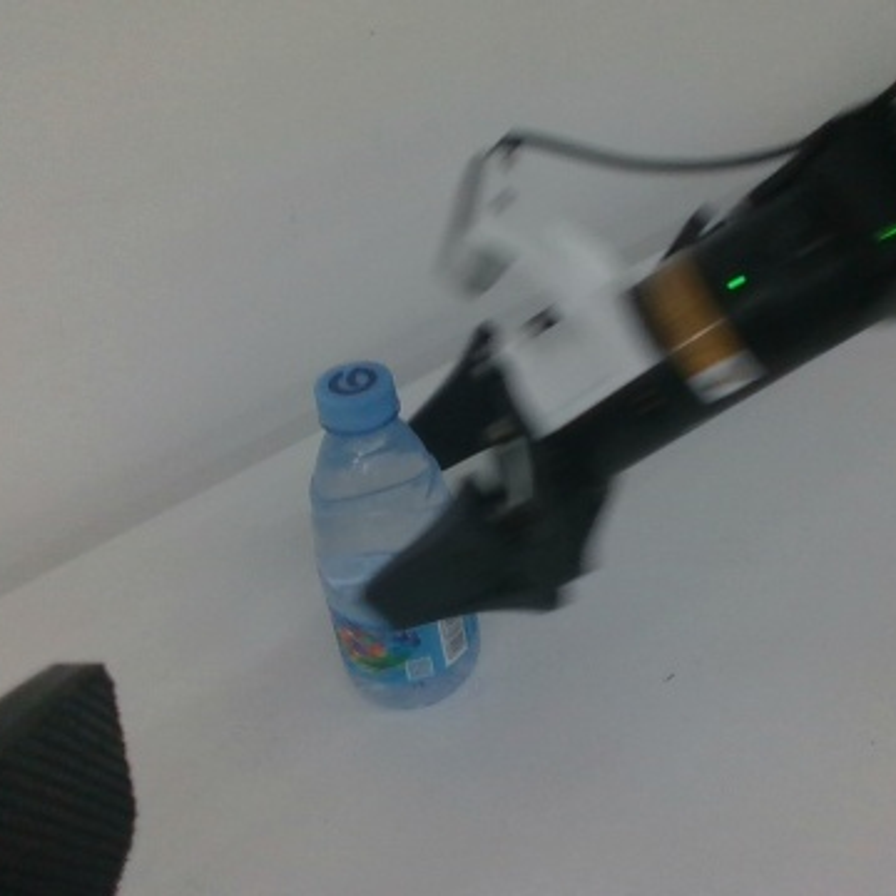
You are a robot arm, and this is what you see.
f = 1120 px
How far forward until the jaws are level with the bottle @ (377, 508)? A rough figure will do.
around 31 cm

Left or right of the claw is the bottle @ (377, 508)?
left

